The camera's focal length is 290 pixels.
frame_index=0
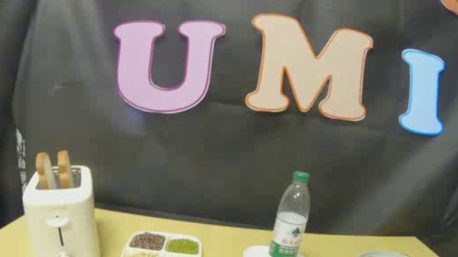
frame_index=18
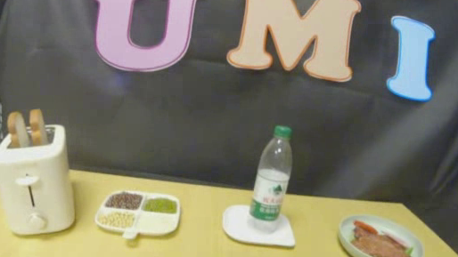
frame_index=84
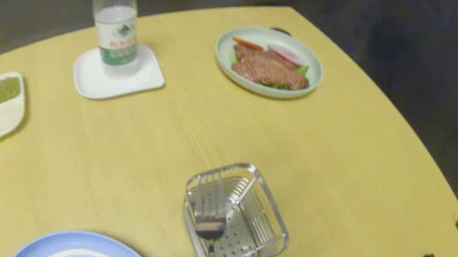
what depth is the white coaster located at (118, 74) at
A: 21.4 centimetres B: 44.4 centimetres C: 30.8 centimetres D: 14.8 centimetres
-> B
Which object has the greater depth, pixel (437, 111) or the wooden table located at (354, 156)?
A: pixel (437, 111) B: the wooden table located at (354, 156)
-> A
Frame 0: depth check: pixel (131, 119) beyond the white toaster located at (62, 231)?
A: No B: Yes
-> B
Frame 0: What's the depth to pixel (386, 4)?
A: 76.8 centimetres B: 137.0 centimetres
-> A
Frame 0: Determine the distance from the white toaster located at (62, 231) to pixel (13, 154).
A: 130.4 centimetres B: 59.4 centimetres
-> B
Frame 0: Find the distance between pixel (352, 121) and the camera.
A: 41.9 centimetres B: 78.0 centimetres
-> B
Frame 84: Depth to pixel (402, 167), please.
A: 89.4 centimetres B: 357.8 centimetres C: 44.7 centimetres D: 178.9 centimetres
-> C
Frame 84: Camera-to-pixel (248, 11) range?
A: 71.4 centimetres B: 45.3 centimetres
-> A
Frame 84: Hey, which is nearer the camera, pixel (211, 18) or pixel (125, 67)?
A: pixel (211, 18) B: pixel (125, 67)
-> B
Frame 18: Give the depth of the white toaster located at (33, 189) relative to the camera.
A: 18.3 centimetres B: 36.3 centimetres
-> B
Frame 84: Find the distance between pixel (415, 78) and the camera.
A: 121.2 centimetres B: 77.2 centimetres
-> B
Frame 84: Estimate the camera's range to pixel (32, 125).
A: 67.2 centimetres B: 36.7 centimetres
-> B
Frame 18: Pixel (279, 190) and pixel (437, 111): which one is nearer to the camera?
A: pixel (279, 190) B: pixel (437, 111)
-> A
